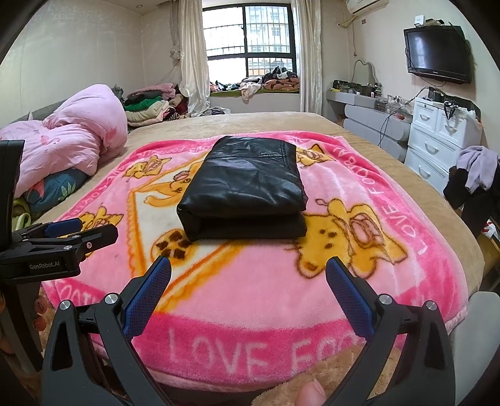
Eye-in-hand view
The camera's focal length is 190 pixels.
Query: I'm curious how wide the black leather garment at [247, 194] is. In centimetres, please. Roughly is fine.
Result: 19
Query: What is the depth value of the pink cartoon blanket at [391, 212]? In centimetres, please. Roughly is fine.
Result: 33
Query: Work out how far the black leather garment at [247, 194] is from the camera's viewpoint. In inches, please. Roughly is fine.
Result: 11
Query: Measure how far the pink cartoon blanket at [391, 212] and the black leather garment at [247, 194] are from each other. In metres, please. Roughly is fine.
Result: 0.31
